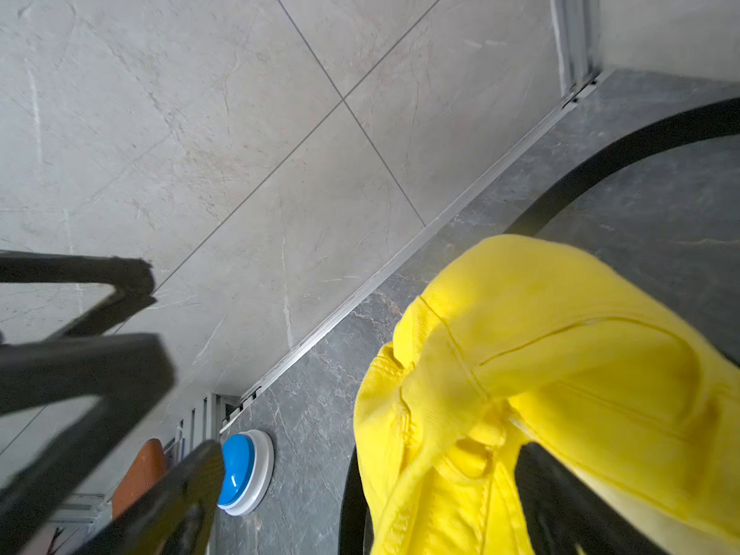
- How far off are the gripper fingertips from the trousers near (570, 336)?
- Around 10.8 cm, I'd say.
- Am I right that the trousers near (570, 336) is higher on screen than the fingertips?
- Yes.
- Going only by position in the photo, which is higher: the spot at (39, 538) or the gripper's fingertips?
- The gripper's fingertips are higher in the photo.
